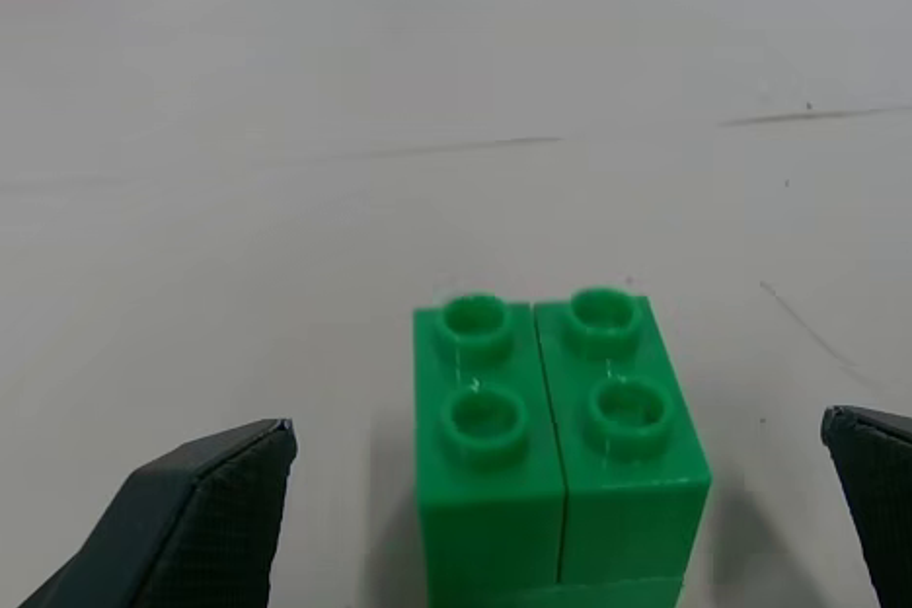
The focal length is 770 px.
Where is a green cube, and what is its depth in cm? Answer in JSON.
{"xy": [632, 455], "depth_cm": 8.6}
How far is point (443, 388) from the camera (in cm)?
9.5
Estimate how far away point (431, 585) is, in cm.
9.2
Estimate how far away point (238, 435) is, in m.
0.094
